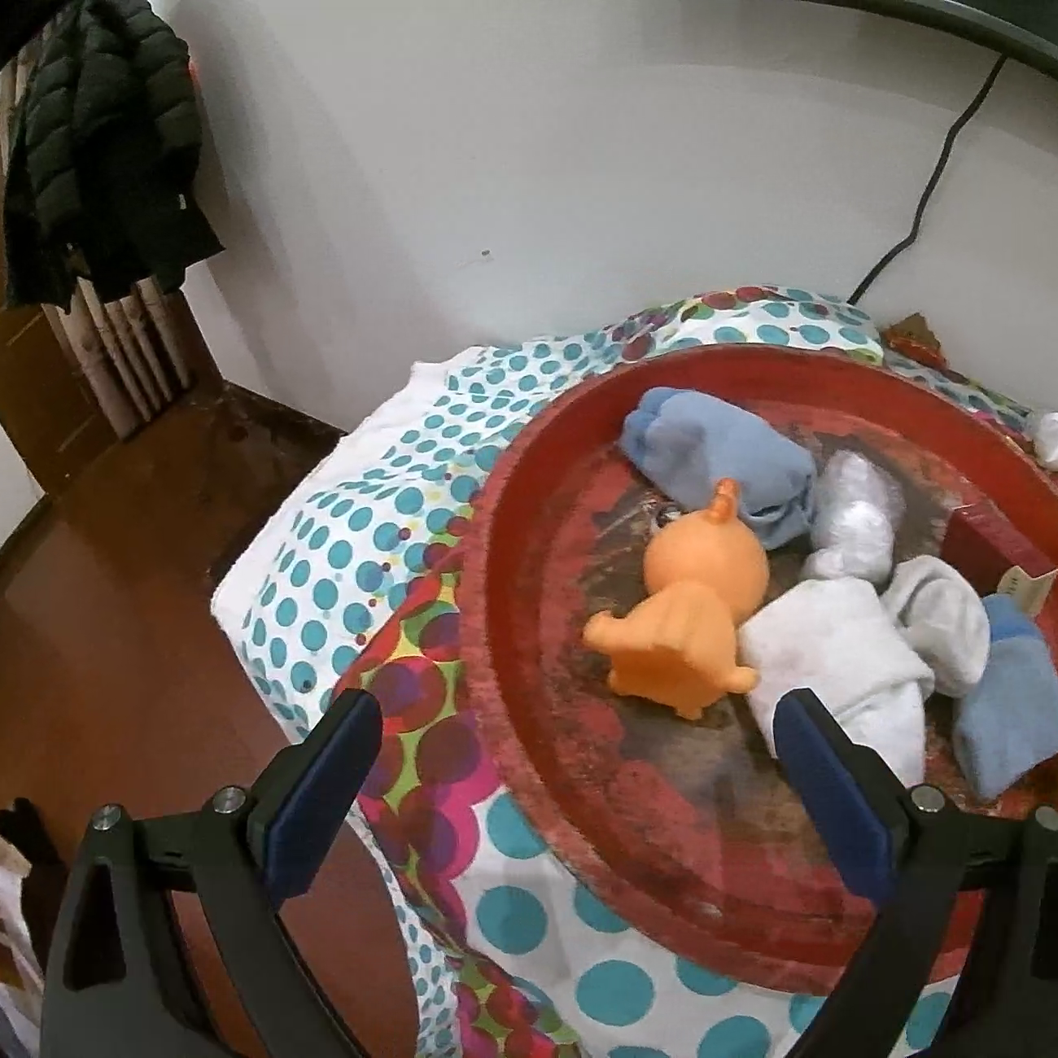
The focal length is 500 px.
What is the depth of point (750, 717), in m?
0.172
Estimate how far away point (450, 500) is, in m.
0.390
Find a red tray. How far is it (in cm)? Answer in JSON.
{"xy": [676, 817], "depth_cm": 15.1}
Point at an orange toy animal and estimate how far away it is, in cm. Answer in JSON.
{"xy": [671, 652], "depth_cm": 14.2}
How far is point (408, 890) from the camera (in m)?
0.161
